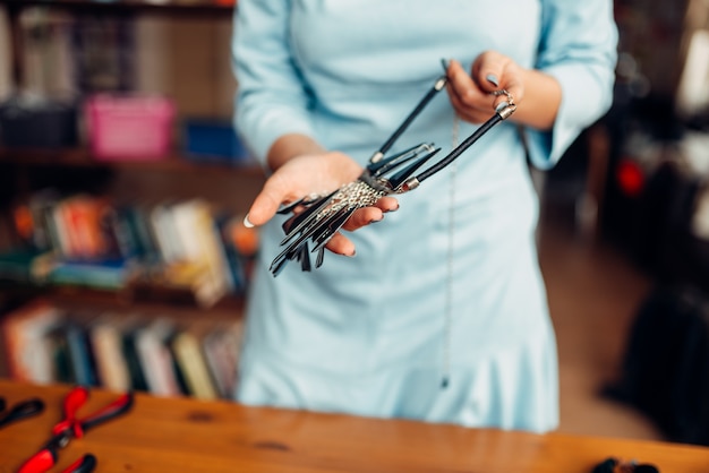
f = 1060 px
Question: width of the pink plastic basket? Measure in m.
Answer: Measured across, the pink plastic basket comes to 0.22 m.

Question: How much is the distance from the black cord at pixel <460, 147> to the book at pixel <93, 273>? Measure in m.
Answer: As the crow flies, the black cord at pixel <460, 147> to the book at pixel <93, 273> is 1.72 m.

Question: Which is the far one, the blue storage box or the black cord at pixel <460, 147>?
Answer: Between the blue storage box and the black cord at pixel <460, 147>, the one lying at greater depth is the blue storage box.

